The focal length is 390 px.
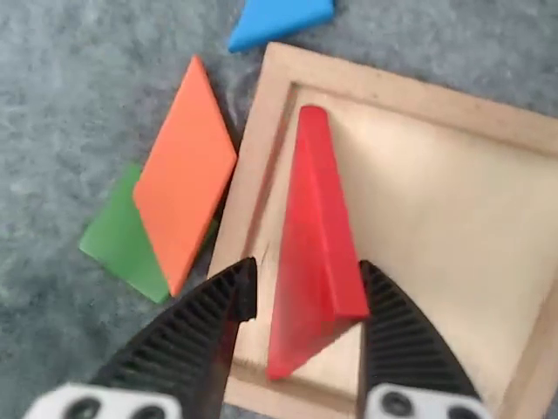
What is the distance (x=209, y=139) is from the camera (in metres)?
0.125

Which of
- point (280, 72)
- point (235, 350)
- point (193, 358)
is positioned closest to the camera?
point (193, 358)

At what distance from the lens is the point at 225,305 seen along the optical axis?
10.1 centimetres

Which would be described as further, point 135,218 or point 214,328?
point 135,218

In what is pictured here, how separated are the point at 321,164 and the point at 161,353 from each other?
0.206 feet

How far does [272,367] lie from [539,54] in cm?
13.6

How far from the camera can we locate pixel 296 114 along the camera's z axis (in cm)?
13.1

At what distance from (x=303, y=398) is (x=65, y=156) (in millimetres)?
122

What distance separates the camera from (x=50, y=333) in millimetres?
153

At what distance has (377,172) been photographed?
13.2 cm

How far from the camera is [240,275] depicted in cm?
11.2

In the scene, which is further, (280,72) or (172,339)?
(280,72)

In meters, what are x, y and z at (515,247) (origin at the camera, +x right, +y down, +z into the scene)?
(0.077, 0.013, 0.133)

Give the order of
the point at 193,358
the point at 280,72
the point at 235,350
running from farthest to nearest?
the point at 235,350 > the point at 280,72 > the point at 193,358

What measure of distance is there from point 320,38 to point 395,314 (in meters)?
0.089

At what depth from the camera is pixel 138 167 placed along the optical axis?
0.437 feet

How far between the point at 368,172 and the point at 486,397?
9.1 centimetres

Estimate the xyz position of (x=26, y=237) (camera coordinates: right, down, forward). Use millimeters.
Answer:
(-98, 11, 148)

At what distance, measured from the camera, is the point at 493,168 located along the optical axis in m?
0.129

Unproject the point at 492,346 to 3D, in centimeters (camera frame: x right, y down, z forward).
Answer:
(7.2, 4.8, 13.9)

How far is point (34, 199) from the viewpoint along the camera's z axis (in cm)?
14.6

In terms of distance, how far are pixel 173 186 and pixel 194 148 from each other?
0.014 m

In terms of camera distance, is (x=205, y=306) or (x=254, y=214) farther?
(x=254, y=214)
